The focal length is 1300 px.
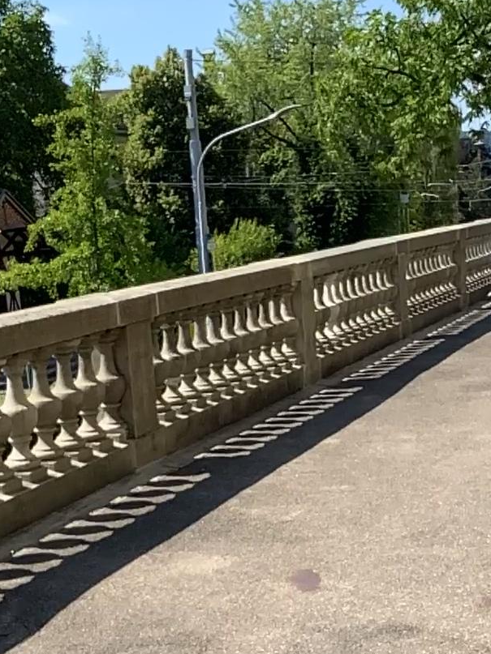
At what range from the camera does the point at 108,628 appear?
195 inches

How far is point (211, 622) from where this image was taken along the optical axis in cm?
486

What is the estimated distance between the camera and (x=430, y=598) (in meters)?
4.78

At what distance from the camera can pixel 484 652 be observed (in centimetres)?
414
